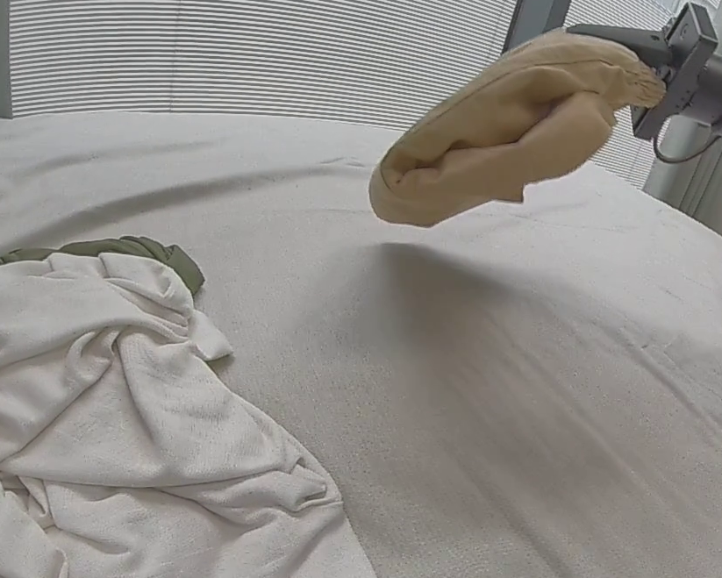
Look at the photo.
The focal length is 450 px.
How far is point (517, 282) from where the picture was taken (cm)? Round it. Reply in plain English.
Point (517, 282) appears at a camera distance of 45cm.
does point (160, 345) sit further than 50cm away from the lens
Return a boolean.
false
camera to point (314, 435) distance pls
[cm] Round it. Reply in plain English.
The distance from the camera to point (314, 435) comes out to 25cm.
Tell me which of point (375, 470) and point (460, 385) is more distant from the lens. Reply in plain English.
Of point (375, 470) and point (460, 385), the one sitting further away is point (460, 385).
Camera-to-point (513, 20) range (cm)? Round it. Reply in plain English.
Point (513, 20) has a depth from the camera of 131cm.
How far away from the viewer does point (511, 268) sit (cm)? Round it. Reply in plain English.
The camera sees point (511, 268) at a depth of 48cm.
